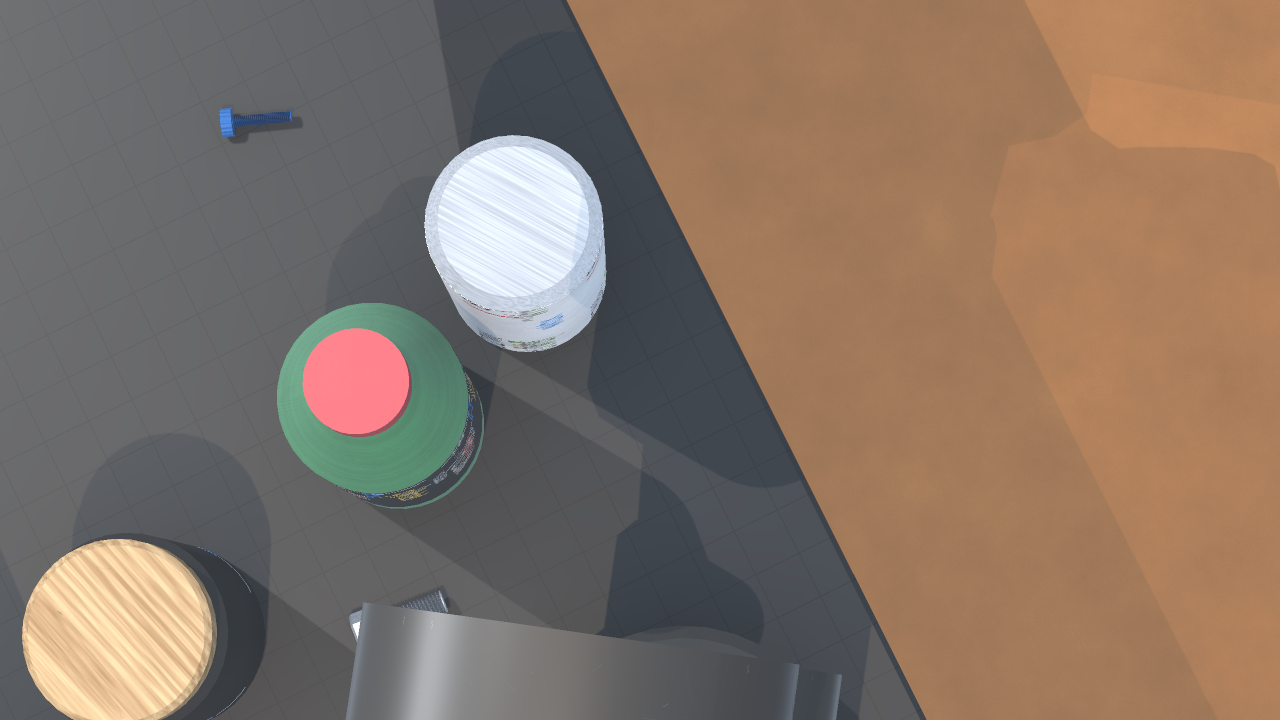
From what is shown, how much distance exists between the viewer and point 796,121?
1.795 m

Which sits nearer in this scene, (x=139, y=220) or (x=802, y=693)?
(x=802, y=693)

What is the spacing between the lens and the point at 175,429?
1.065 m

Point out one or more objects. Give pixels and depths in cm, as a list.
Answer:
- bottle (380, 406): 89.0 cm
- jar (142, 631): 93.6 cm

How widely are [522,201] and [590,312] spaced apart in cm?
11.2

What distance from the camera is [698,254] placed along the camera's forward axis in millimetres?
1788

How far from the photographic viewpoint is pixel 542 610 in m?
1.059

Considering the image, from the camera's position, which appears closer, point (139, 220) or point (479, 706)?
point (479, 706)

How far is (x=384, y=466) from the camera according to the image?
92.9 centimetres

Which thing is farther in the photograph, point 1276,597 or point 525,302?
point 1276,597

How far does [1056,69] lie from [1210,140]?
0.315 ft

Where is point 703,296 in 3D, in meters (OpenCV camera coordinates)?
(0.021, -0.021, 1.069)

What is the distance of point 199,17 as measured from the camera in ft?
3.535

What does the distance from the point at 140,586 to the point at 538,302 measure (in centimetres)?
14.5

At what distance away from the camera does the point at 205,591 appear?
946 millimetres

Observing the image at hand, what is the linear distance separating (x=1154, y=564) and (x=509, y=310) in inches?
35.68

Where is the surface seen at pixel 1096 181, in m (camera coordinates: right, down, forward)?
(0.259, -0.101, 1.793)

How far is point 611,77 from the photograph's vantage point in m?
1.797
